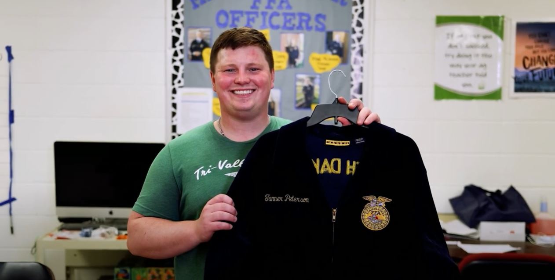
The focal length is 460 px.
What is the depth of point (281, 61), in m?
2.846
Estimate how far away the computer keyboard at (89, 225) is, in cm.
265.6
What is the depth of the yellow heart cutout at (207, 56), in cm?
284.0
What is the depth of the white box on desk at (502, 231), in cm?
256.6
